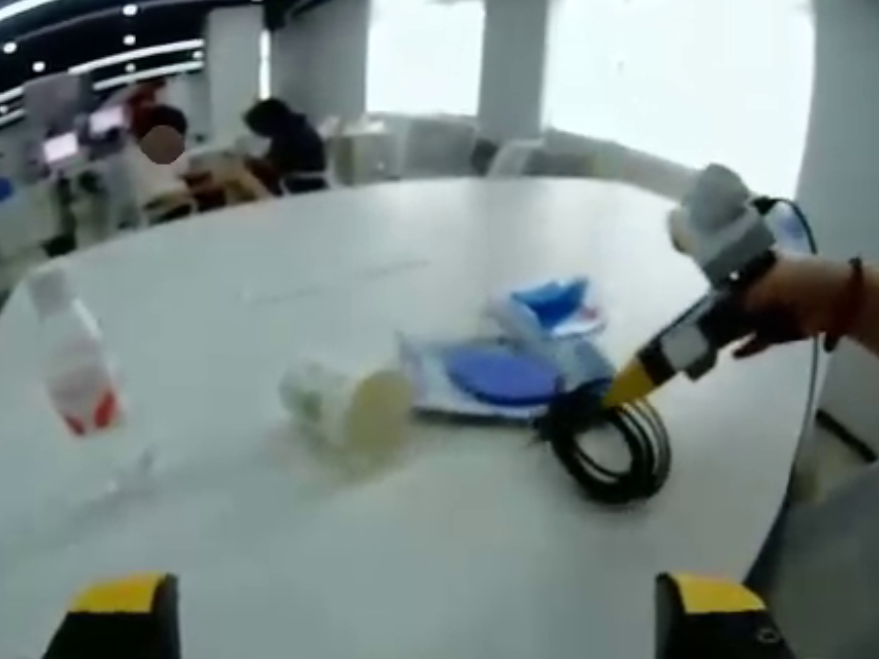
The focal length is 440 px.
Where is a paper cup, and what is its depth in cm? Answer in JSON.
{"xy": [348, 407], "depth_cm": 29.0}
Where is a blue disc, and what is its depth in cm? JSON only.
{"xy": [504, 376], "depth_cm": 38.9}
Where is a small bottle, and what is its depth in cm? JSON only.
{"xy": [79, 374], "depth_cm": 21.2}
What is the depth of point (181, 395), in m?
0.369
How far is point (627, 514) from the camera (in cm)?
28.1
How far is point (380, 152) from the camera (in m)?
2.871
